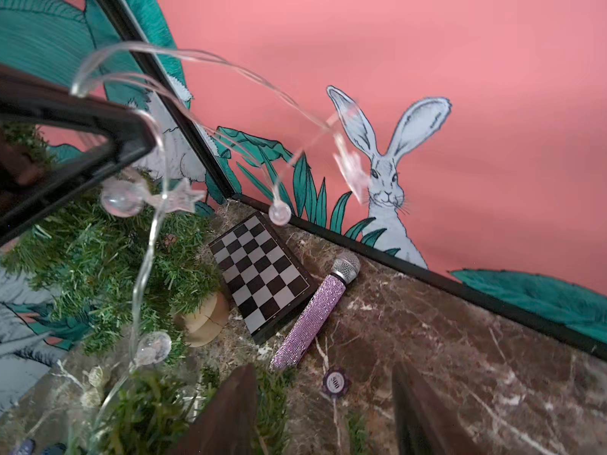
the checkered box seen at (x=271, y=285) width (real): 14.0 centimetres.
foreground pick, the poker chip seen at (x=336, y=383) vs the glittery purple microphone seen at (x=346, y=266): The poker chip.
